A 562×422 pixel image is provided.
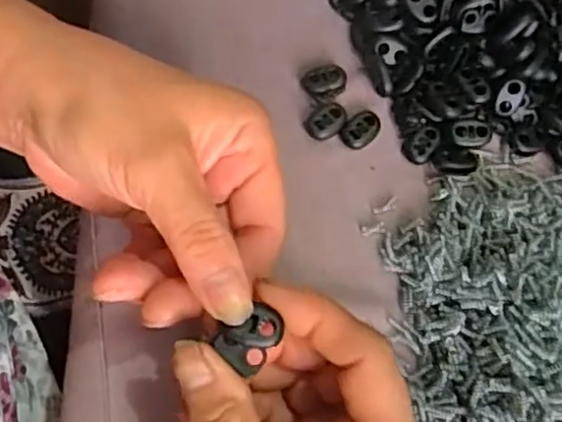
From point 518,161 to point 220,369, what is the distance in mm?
191

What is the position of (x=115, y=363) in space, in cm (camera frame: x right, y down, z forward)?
(-7.2, 6.6, 29.0)

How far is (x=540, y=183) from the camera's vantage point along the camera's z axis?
0.322m

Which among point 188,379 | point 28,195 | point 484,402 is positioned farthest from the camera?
point 28,195

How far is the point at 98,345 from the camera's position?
0.959 ft

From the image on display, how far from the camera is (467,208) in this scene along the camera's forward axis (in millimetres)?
311

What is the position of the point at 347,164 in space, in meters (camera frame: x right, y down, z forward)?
(0.032, -0.023, 0.322)

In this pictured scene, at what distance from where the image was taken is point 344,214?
1.036 ft

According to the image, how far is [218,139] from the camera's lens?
23.4 centimetres

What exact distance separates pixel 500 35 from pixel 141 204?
0.195 meters

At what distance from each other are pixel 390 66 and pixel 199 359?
0.617 feet

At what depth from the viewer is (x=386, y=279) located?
1.004ft

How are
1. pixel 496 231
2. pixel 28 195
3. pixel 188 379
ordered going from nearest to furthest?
1. pixel 188 379
2. pixel 496 231
3. pixel 28 195

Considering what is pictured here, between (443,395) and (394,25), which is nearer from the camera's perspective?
(443,395)

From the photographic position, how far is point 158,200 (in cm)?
21.5

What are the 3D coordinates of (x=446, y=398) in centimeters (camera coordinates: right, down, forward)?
(7.0, 7.9, 28.4)

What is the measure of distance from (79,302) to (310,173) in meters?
0.124

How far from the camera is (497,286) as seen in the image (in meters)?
0.284

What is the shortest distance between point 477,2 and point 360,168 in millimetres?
96

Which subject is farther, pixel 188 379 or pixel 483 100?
pixel 483 100

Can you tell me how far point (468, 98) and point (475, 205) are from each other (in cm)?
5.4

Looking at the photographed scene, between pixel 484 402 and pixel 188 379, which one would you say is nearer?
pixel 188 379

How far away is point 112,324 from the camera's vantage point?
296 millimetres
